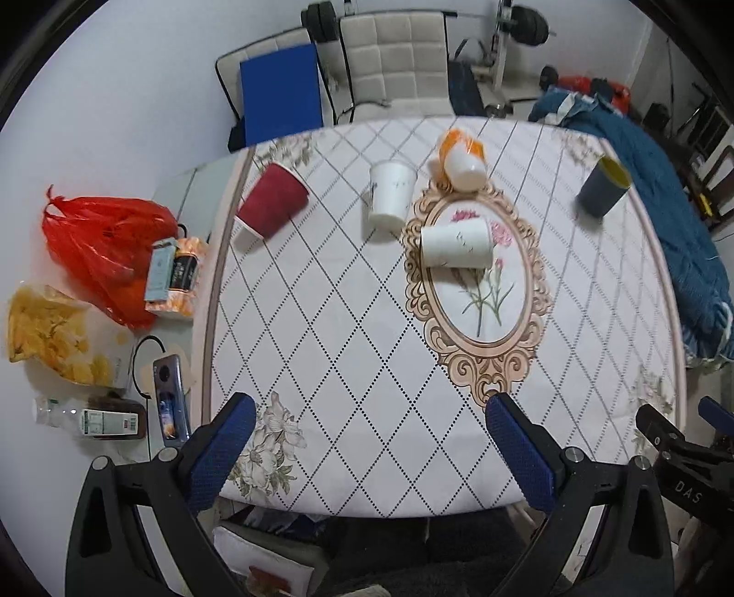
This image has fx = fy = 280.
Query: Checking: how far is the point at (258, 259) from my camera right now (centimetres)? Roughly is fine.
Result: around 42 cm
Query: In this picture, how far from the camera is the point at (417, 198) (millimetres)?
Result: around 416 mm
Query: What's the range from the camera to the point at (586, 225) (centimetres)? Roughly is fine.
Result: around 37 cm
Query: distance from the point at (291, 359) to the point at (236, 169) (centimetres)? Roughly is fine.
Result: around 43 cm
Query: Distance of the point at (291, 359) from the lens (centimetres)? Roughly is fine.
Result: around 37 cm
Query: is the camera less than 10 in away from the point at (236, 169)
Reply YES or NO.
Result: NO
